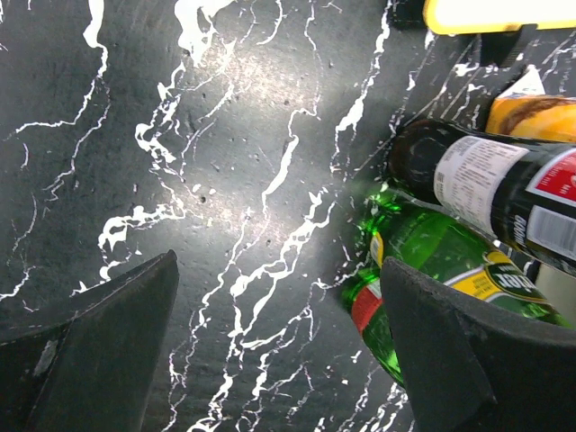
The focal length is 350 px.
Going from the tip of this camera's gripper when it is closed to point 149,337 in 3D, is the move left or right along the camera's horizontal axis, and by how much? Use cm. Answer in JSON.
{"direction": "left", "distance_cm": 4.3}

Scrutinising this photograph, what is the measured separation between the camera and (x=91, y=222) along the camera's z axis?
0.240 m

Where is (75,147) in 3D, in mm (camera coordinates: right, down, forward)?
(-130, -45, 220)

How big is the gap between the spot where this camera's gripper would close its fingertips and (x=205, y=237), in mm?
131

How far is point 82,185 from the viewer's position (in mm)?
230

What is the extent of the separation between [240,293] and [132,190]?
12.0 cm

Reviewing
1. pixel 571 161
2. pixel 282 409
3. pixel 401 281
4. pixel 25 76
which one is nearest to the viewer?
pixel 401 281

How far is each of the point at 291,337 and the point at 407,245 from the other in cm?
14.4

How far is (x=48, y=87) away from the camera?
20.5 cm

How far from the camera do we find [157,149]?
0.235 m

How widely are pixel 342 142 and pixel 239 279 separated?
0.448ft

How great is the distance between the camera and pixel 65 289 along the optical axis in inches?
9.94

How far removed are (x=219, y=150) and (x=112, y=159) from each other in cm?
6.9

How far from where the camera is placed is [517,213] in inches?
6.95

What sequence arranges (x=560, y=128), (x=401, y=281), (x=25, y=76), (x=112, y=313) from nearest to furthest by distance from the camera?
(x=112, y=313)
(x=401, y=281)
(x=25, y=76)
(x=560, y=128)

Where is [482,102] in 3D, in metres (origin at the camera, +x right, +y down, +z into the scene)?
(0.169, -0.098, 0.293)

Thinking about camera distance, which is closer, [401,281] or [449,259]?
[401,281]

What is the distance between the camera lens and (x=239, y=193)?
0.862 ft

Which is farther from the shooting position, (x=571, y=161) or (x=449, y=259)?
(x=449, y=259)

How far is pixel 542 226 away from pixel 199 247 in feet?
0.703

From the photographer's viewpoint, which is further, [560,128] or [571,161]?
[560,128]

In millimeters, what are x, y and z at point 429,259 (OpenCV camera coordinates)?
(99, 28, 235)

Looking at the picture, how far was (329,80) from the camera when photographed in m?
0.250

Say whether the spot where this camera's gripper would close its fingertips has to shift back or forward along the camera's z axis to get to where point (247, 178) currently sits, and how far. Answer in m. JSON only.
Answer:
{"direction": "forward", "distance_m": 0.111}

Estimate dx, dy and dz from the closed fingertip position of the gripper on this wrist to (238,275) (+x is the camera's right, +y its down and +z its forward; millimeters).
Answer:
(-33, 28, 140)

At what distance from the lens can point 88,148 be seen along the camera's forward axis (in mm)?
223

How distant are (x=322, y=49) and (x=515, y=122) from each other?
0.162 metres
